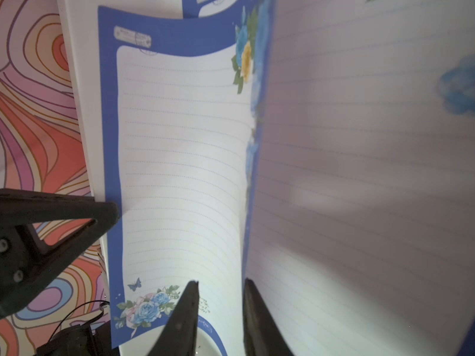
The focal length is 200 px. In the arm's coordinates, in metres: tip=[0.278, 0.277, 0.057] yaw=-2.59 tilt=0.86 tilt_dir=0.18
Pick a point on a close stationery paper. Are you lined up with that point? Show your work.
Close stationery paper: pixel (365, 234)
Going straight down, the gripper lands at: (276, 254)
Error right in the image ≈ 0.045 m
Error up in the image ≈ 0.029 m
Image right, in the arm's axes = (cos(yaw), sin(yaw)) = (cos(-2.59), sin(-2.59)) = (-0.852, -0.524)
Image up, in the arm's axes = (-sin(yaw), cos(yaw)) = (0.524, -0.852)
Move = error right × image right + error up × image up = 0.045 × (-0.852, -0.524) + 0.029 × (0.524, -0.852) = (-0.023, -0.048) m
New position = tip + move = (0.278, 0.277) + (-0.023, -0.048) = (0.255, 0.229) m
Distance to move = √((-0.023)² + (-0.048)²) = 0.053 m
Lined up (within 0.02 m)? 0.053 ≥ 0.02, so no
